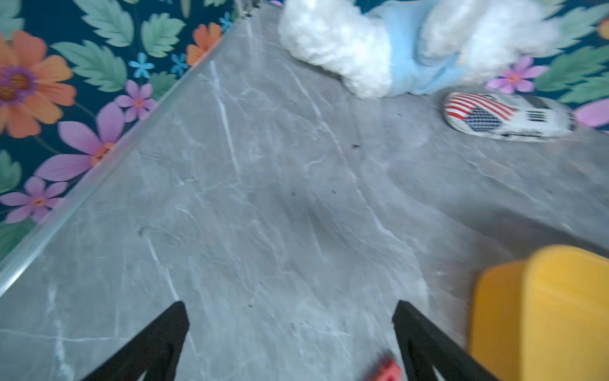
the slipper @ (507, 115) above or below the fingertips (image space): above
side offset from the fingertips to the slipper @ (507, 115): right: 273 millimeters
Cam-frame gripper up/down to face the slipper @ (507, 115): up
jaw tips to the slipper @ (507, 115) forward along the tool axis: 220 millimeters
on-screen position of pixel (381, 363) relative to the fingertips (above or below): below
